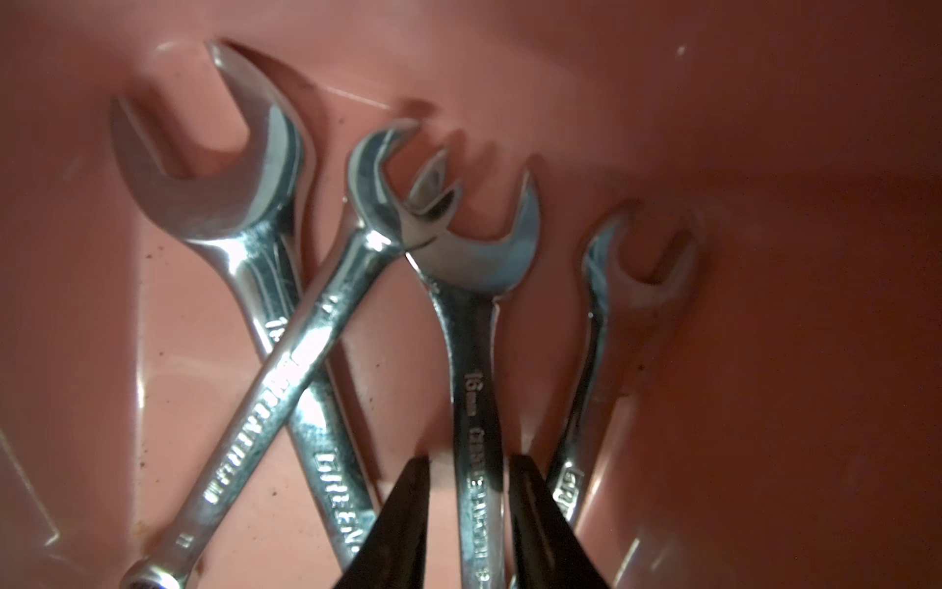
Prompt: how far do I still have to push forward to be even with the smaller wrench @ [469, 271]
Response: The smaller wrench @ [469, 271] is 0.013m ahead.

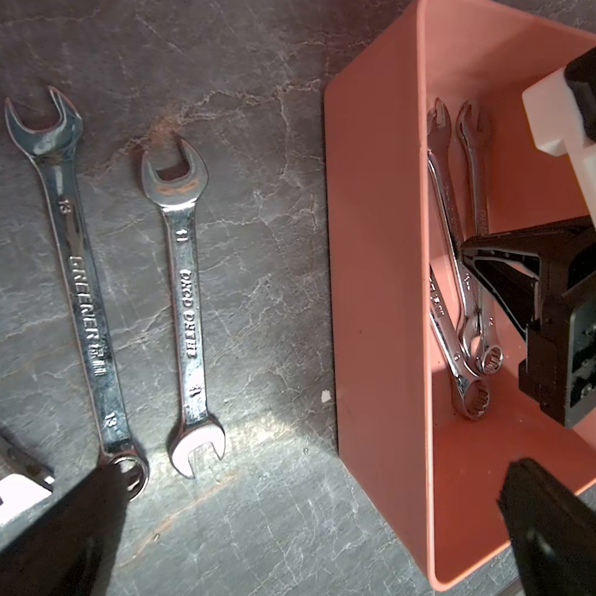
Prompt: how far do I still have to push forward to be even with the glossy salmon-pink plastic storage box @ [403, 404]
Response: The glossy salmon-pink plastic storage box @ [403, 404] is 0.063m ahead.

